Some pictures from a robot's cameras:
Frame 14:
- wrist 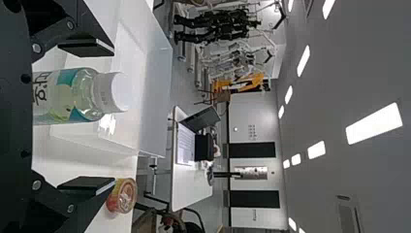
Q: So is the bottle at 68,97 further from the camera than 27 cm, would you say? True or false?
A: False
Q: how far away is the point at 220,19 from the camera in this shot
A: Approx. 311.0 cm
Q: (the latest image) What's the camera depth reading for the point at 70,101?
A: Approx. 19.3 cm
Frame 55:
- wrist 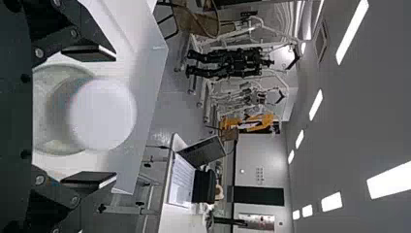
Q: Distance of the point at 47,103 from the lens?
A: Approx. 12.7 cm
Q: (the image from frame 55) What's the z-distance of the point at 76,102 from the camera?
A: Approx. 12.9 cm
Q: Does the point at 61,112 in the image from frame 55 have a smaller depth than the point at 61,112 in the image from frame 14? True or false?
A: True
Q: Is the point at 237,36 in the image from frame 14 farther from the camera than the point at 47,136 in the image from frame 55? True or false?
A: True
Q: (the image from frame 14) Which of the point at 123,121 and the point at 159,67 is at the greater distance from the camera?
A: The point at 159,67
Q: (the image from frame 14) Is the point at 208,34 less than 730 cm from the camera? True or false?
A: True
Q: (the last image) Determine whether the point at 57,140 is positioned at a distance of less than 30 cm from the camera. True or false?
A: True
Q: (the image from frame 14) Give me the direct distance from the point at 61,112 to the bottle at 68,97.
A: Approx. 1.9 cm
